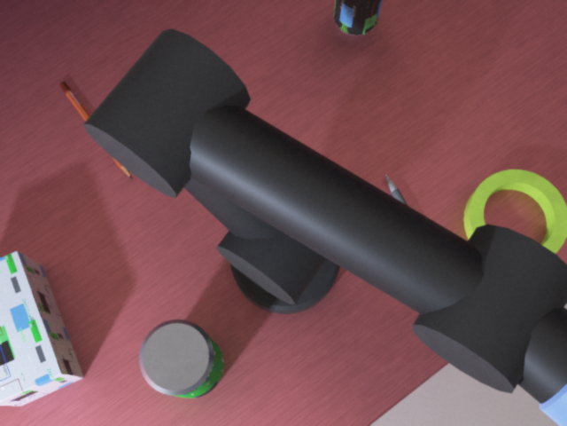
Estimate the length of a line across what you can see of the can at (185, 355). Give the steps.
True size: about 6.4 cm
Edges: (153, 388), (206, 334)
Size in pixels = sqrt((206 - 153)^2 + (388 - 334)^2) = 76 px
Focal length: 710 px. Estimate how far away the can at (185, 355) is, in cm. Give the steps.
Distance from the camera = focal length * true size / size in pixels = 710 * 6.4 / 76 = 59.8 cm
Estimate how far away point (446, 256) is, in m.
0.525
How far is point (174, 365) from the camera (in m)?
0.623
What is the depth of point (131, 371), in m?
0.741
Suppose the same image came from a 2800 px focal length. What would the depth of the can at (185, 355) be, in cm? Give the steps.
Distance from the camera = focal length * true size / size in pixels = 2800 * 6.4 / 76 = 235.8 cm
